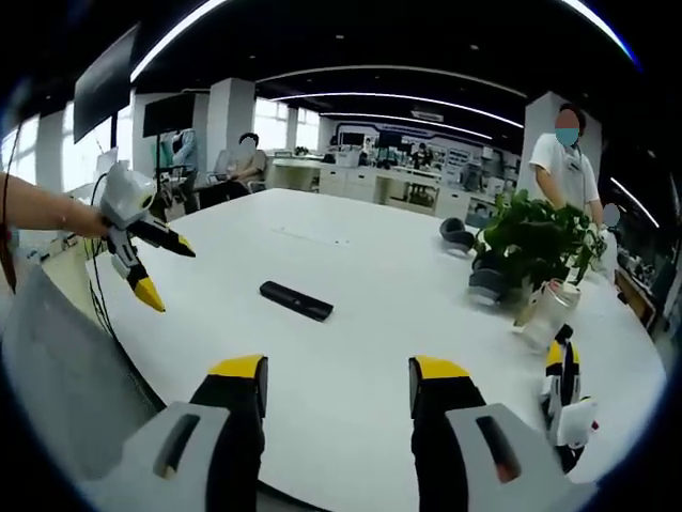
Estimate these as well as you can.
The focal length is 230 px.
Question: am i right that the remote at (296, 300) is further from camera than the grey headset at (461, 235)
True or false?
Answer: False

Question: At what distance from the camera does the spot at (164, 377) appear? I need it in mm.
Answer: 211

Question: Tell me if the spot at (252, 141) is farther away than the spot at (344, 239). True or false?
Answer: True

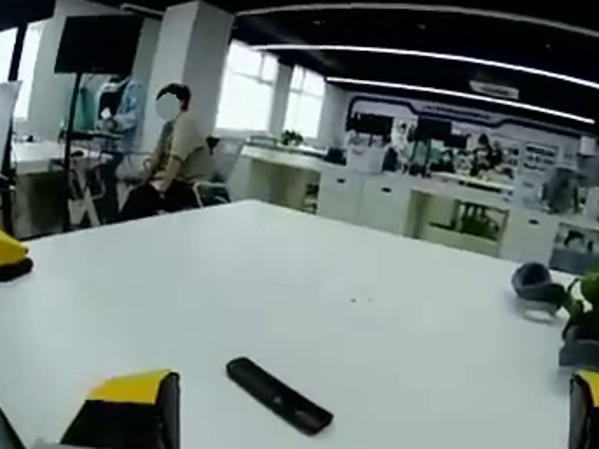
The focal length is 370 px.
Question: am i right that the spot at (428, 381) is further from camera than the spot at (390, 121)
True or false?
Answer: False

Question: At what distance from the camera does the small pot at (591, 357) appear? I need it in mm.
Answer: 383

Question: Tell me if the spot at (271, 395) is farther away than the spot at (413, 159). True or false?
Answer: False

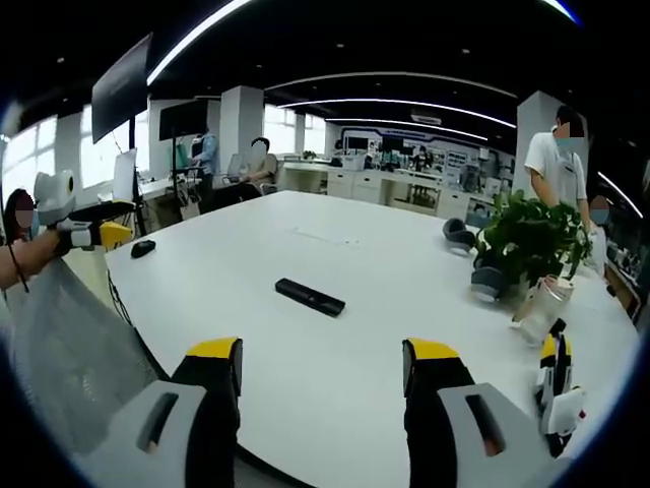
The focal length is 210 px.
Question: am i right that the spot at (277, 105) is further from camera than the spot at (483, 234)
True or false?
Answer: True

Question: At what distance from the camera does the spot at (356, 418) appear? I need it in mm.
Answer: 196

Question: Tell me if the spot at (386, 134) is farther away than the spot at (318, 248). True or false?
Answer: True

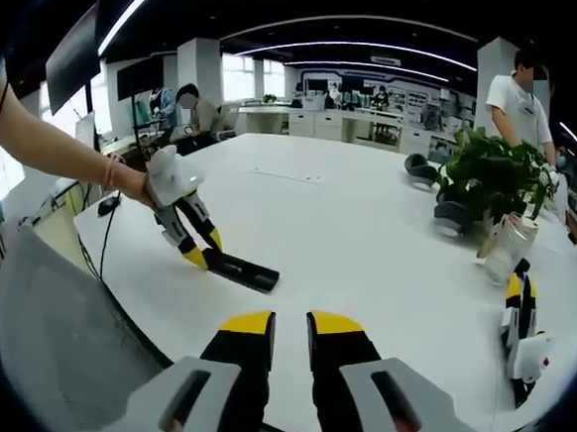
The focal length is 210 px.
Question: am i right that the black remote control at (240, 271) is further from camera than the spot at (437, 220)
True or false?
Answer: False

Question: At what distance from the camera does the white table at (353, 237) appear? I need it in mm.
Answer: 405

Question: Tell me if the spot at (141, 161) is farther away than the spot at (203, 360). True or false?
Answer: True

